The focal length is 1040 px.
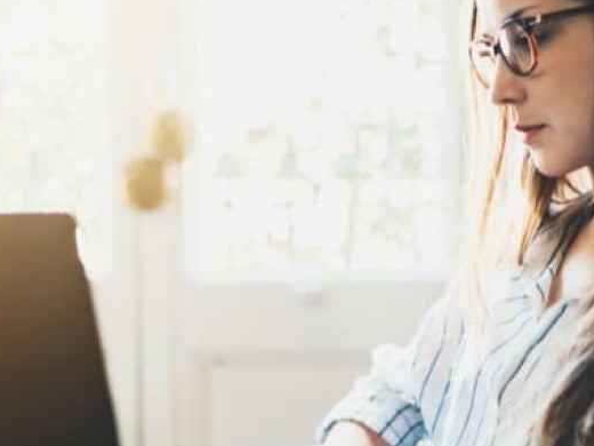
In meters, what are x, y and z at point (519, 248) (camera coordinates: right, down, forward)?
(0.24, 0.03, 1.12)

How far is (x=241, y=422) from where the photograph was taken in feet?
7.47

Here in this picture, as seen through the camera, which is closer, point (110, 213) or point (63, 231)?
point (63, 231)

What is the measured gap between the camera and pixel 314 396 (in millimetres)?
2251

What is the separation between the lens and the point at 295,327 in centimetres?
225

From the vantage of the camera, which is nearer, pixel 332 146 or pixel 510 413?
pixel 510 413

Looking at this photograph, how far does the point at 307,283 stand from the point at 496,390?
4.21ft

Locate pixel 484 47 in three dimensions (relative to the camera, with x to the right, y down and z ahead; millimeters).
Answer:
(182, -171, 999)

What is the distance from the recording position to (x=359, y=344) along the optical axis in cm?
225

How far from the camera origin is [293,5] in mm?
2252

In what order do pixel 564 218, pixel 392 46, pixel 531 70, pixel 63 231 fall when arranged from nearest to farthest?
pixel 63 231 → pixel 531 70 → pixel 564 218 → pixel 392 46

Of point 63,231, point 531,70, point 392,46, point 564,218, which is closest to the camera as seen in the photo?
point 63,231

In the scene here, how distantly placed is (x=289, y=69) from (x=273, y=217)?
0.32 metres

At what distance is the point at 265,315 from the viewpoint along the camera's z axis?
7.37ft

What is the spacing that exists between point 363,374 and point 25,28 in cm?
102

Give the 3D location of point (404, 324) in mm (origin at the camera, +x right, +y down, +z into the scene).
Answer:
(234, 220, 2250)

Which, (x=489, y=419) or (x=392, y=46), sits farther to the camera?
(x=392, y=46)

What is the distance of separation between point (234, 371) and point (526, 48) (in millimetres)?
1468

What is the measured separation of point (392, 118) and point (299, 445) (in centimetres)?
73

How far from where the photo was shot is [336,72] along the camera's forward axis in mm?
2259

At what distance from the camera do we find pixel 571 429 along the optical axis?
2.79 ft

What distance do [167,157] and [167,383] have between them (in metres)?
0.48

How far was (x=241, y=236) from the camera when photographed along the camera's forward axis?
2299 millimetres
